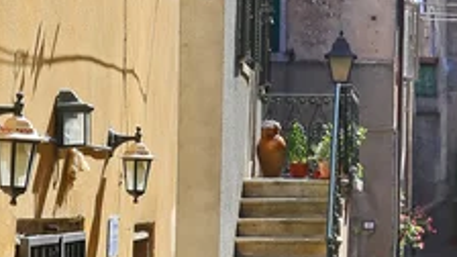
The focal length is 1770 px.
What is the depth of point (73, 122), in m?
8.203
